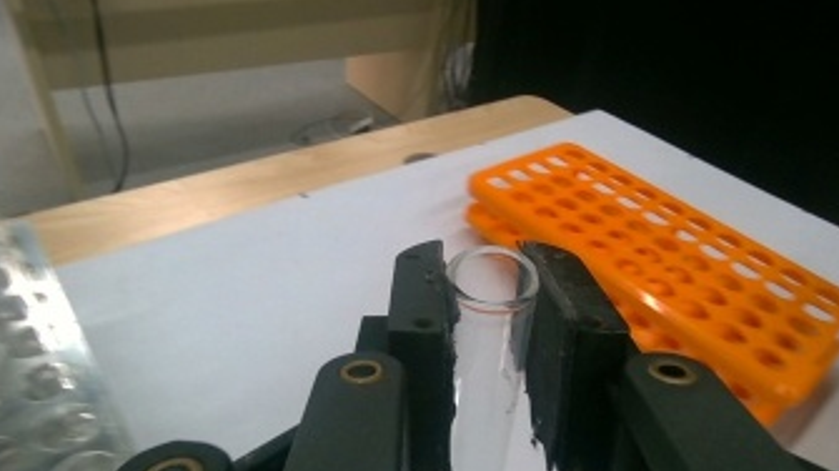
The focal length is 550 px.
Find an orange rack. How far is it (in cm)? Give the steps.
Position in the image: (702, 281)
Edge pixels: (492, 165), (827, 371)
Size in pixels = √((827 − 492)² + (371 − 165)²) = 393 px
Real size ≈ 24.5 cm
Depth = focal length × real size ÷ size in pixels = 550 × 24.5 ÷ 393 = 34.3 cm
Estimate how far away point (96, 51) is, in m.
1.291
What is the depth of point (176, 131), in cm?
187.6
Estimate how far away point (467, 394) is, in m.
0.097
